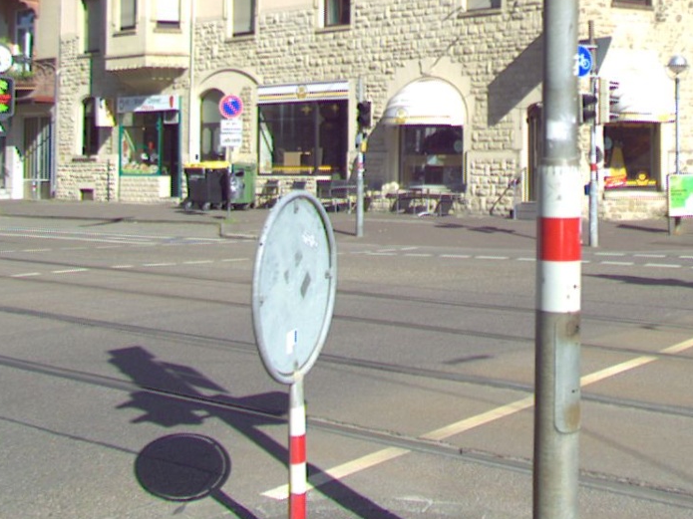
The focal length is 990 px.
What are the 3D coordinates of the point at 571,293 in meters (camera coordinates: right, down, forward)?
(2.59, 0.37, 11.38)

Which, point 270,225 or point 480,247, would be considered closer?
point 480,247

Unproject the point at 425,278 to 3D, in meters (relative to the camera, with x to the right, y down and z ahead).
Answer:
(1.05, 0.23, 13.15)

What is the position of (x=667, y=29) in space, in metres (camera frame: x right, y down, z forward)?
(7.98, -5.50, 23.67)

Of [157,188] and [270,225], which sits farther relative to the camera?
[157,188]

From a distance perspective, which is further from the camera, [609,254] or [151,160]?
[151,160]

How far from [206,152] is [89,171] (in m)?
5.61

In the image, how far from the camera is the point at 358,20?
27287 millimetres

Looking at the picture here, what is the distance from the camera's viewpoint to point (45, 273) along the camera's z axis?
14125 millimetres

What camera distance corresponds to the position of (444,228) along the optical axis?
903 inches

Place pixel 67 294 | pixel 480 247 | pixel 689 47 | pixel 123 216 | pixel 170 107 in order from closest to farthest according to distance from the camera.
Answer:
pixel 67 294 → pixel 480 247 → pixel 689 47 → pixel 123 216 → pixel 170 107

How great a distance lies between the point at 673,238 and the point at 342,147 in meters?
11.3

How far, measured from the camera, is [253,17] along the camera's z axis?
30089 mm

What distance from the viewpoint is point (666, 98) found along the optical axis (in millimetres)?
22732

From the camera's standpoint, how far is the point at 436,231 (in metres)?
22.2

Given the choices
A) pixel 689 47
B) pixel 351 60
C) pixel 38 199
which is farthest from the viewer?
pixel 38 199

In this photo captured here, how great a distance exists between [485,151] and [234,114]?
6448 millimetres

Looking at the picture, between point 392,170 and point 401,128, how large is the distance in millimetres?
2062

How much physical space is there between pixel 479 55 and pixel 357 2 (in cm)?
441

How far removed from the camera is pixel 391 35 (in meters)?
26.5

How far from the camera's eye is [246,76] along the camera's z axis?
98.9 feet

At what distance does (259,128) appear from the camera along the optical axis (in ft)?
98.5

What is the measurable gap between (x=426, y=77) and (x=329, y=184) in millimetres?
4630
